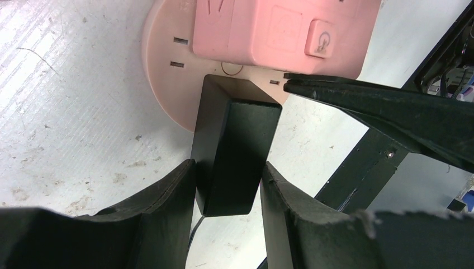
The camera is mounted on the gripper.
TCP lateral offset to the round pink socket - Left: 27 millimeters.
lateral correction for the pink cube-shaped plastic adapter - Right: 30 millimeters.
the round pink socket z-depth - 129 millimeters.
